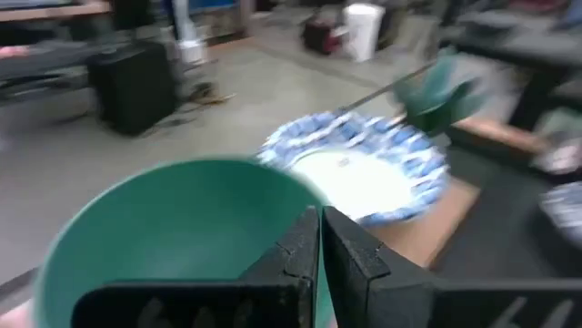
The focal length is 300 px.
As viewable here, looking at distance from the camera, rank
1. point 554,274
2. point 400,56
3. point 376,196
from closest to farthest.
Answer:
point 376,196, point 554,274, point 400,56

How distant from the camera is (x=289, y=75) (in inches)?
136.38

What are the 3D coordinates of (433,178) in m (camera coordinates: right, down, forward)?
(0.131, 0.010, 0.275)

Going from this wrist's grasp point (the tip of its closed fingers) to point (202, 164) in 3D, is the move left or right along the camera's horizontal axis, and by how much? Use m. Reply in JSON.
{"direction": "left", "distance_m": 0.076}

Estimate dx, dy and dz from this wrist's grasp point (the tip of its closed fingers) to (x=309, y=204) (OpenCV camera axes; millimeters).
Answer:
(1, 6, 88)

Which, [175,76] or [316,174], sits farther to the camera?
[175,76]

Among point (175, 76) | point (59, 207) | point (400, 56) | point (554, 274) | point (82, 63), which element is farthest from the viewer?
point (400, 56)

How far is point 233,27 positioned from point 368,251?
5491 mm

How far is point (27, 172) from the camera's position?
193.2cm

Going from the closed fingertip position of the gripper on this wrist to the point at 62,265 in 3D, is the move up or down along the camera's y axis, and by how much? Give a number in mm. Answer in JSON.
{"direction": "down", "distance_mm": 33}

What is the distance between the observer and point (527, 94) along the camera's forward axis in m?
0.906

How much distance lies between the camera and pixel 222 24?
485.7 centimetres

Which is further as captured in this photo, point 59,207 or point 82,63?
point 82,63

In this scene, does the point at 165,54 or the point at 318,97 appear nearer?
the point at 165,54

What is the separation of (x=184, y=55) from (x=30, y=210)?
2173mm

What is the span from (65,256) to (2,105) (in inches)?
122.74

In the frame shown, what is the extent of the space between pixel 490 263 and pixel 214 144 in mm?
2065

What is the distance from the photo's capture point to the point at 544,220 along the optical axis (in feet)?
1.632

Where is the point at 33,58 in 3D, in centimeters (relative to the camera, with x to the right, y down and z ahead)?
(-193.2, -80.2, 216.3)

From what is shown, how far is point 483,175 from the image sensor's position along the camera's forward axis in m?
0.594

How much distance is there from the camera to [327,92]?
3.099 metres

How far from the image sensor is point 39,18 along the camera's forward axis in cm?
201.7

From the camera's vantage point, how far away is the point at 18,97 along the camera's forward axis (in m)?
2.350

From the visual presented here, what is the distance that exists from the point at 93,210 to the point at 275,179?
11.5 cm

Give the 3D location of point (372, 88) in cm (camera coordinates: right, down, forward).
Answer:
(86.0, -85.3, 321.0)

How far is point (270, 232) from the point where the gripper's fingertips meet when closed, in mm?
120

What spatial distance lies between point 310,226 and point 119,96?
7.989 feet
